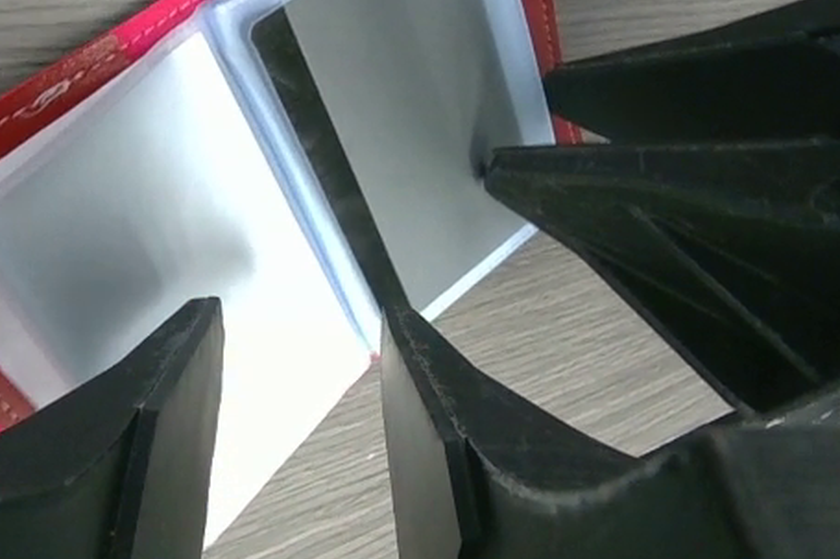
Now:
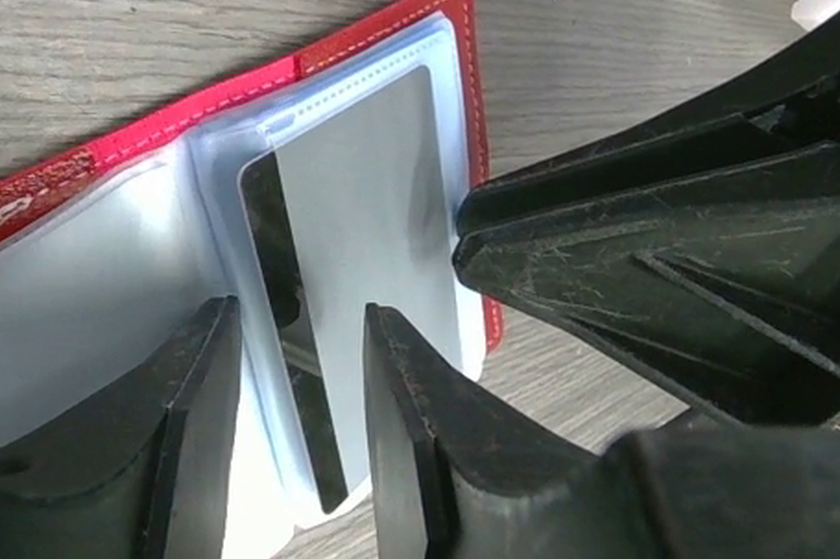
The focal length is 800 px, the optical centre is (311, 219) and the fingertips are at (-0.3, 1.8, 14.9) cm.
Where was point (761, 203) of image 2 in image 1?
[713, 191]
